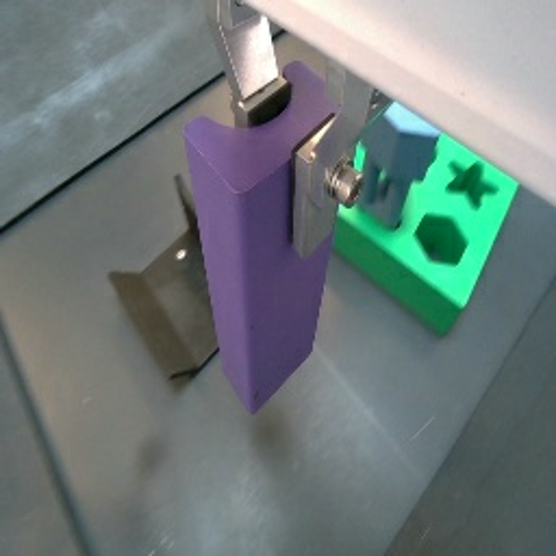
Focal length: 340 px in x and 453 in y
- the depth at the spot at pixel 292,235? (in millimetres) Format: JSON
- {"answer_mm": 149}
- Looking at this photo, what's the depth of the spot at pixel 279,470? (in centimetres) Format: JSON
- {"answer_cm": 31.3}
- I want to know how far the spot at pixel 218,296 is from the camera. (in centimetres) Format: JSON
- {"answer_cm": 17.9}
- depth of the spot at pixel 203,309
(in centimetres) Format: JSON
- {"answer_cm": 37.4}
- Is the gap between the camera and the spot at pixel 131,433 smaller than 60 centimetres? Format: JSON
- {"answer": true}
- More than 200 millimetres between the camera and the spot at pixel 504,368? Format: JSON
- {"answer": true}
